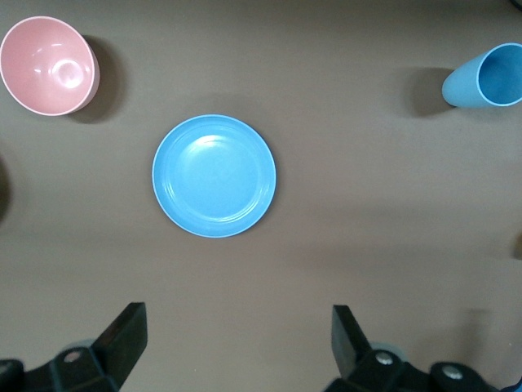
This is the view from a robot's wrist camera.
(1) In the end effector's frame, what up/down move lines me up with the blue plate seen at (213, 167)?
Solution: up: 6.8 cm
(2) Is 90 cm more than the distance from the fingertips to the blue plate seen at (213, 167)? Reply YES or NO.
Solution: YES
